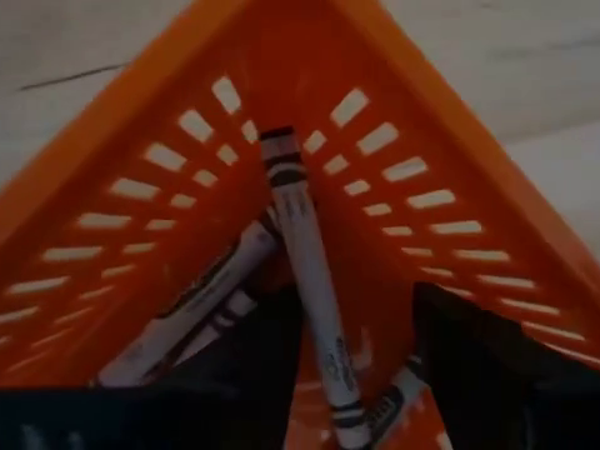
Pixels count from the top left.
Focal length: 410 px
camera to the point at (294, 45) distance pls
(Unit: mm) Around 64 millimeters
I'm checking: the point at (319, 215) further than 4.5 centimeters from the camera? Yes
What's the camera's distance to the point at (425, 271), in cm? Around 10 centimeters
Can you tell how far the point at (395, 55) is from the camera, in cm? Around 5 centimeters
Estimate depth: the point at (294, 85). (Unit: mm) Around 74 millimeters
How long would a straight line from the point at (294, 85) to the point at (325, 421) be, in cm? Around 9 centimeters
